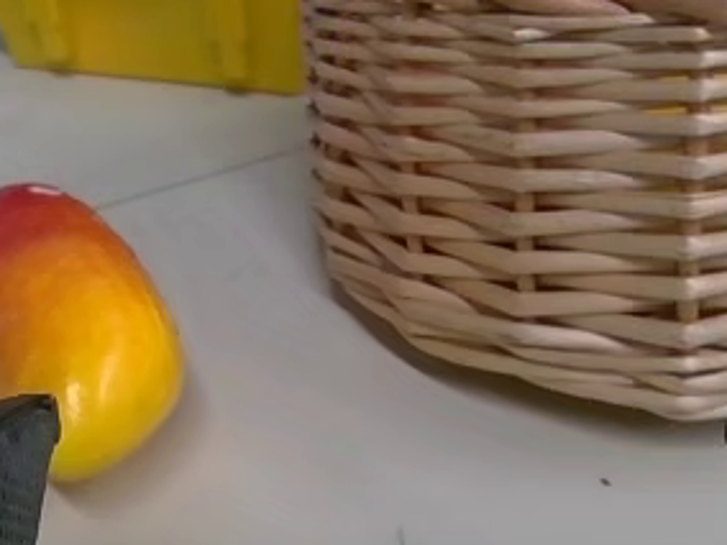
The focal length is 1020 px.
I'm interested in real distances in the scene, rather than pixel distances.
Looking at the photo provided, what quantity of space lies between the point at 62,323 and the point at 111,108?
0.728 feet

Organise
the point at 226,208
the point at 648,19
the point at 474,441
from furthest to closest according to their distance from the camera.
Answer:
the point at 226,208 > the point at 474,441 > the point at 648,19

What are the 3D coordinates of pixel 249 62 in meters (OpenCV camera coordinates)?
(-0.046, -0.084, 0.416)

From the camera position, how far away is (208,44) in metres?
0.416

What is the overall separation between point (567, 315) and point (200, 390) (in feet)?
0.311

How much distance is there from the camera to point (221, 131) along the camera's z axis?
39.5 centimetres

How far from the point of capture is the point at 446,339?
248mm

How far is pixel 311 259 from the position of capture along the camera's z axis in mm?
312

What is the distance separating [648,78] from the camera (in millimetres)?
203

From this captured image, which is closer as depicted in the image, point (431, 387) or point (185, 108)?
point (431, 387)

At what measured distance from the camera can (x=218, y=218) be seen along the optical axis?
338mm

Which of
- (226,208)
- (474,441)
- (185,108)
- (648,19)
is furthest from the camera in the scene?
(185,108)

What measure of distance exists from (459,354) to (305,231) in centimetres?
9.7

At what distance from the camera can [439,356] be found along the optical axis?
0.823ft

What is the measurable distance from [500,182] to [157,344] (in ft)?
0.268

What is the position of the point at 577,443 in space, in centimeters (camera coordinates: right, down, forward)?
(5.0, 4.1, 23.8)

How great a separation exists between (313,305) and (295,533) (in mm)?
87

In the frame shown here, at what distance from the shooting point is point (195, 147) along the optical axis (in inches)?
15.17

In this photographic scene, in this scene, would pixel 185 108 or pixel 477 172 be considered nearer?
pixel 477 172

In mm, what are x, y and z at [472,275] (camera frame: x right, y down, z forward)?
(25, 1, 234)

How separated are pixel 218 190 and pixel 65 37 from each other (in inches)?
5.40

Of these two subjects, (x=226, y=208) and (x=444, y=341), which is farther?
(x=226, y=208)

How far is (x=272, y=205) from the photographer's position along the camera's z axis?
0.343m
